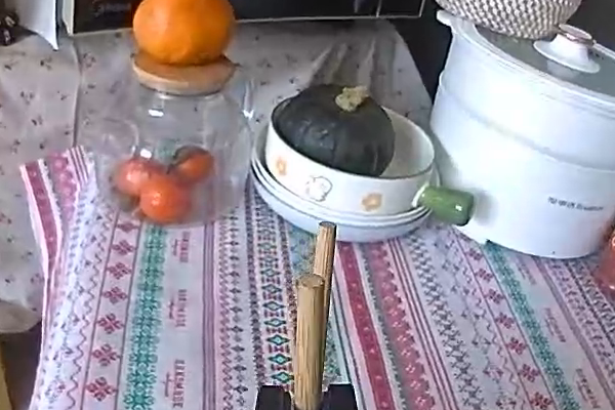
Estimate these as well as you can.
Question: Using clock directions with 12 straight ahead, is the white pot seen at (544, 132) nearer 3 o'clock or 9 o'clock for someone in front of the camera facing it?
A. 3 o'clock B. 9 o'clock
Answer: B. 9 o'clock

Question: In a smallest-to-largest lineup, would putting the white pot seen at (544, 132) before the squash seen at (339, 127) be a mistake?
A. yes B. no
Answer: A. yes

